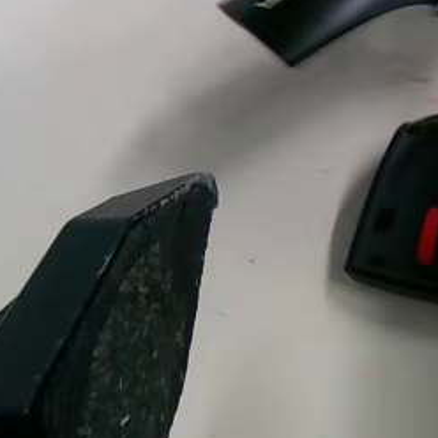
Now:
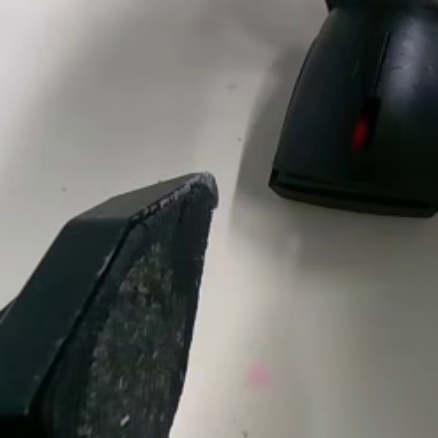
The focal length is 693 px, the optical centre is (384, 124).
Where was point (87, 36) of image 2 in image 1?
[199, 112]
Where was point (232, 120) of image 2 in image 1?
[321, 204]
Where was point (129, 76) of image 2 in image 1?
[233, 154]
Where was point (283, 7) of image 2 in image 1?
[378, 94]
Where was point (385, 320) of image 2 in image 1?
out of view
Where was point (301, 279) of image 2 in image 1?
[372, 369]
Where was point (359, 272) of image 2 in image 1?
[427, 367]
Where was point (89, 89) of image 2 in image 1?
[196, 164]
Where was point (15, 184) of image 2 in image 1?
hidden
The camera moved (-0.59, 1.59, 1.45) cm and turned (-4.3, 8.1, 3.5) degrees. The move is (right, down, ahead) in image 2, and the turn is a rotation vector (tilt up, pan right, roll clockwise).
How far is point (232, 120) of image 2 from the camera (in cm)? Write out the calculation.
In image 1: (321, 204)
Lens distortion: small
Without the rotation = (321, 204) rotated by (4.3, -8.1, -3.5) degrees = (225, 160)
Shift in y = 160 - 120 = 40 px
Pixels from centre = 160 - 124 = 36 px
Depth = (focal length * move down - pixels from centre * move ahead) / shift = (693 * 1.59 - 36 * 1.45) / 40 = (1101.87 - 52.2) / 40 = 1049.67 / 40 = 26.2 cm
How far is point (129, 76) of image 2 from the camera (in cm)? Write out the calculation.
In image 1: (233, 154)
Lens distortion: small
Without the rotation = (233, 154) rotated by (4.3, -8.1, -3.5) degrees = (127, 115)
Shift in y = 115 - 76 = 39 px
Pixels from centre = 115 - 124 = -9 px
Depth = (focal length * move down - pixels from centre * move ahead) / shift = (693 * 1.59 - (-9) * 1.45) / 39 = (1101.87 - (-13.05)) / 39 = 1114.92 / 39 = 28.6 cm
